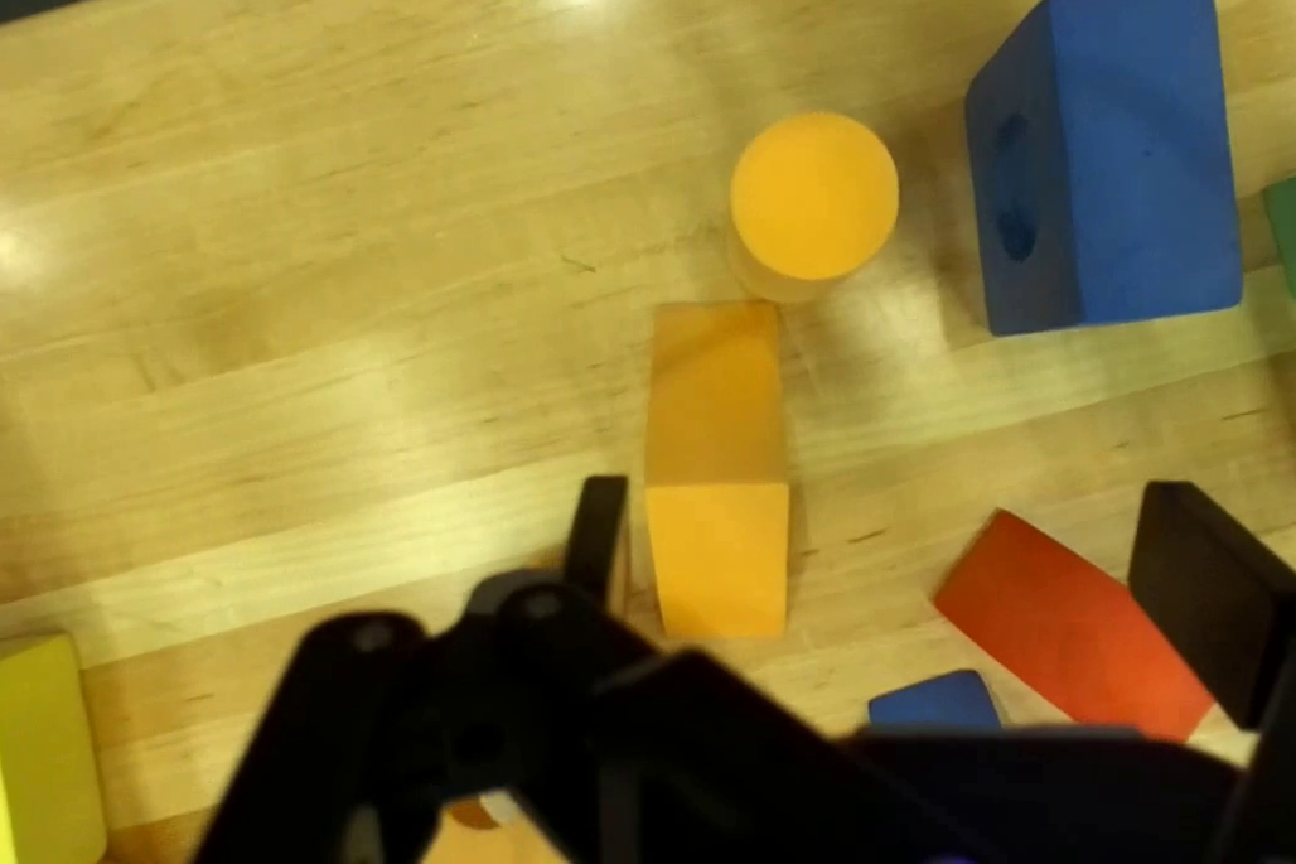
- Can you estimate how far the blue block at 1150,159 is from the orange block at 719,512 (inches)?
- approximately 5.2 in
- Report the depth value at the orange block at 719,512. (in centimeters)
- approximately 24.1 cm
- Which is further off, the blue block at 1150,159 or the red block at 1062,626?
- the red block
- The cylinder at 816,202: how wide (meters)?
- approximately 0.038 m
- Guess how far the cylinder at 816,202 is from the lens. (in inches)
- approximately 8.2 in
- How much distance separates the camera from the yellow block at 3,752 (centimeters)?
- approximately 25.8 cm
